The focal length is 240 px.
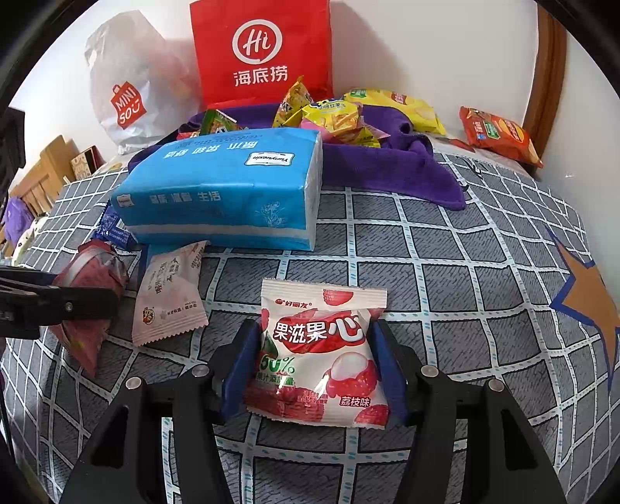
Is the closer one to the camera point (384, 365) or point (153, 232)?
point (384, 365)

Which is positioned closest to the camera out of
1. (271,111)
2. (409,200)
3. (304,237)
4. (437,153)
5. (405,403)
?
(405,403)

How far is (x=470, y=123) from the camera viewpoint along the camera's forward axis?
12.71 inches

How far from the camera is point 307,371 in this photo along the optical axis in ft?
0.31

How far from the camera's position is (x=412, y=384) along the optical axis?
0.222 ft

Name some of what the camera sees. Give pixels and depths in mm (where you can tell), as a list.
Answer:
- red paper bag (264, 50)
- orange chip bag (500, 136): 298 mm
- white plastic bag (128, 85)
- purple towel (388, 167): 187 mm

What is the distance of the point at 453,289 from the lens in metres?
0.13

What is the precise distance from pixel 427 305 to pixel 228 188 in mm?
131

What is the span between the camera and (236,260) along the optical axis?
154 mm

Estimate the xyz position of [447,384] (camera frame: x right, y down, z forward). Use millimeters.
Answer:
(45, 41, 64)

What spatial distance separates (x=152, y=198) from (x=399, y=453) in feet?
0.65

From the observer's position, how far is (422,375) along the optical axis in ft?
0.23

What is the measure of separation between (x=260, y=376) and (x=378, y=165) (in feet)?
0.59

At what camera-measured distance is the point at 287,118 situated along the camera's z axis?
24.6 centimetres

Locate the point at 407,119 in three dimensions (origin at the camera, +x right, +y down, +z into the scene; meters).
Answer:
(0.132, -0.205, 0.278)

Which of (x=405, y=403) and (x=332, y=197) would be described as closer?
(x=405, y=403)

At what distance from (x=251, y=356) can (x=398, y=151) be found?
18.8cm

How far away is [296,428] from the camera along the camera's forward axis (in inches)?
3.33
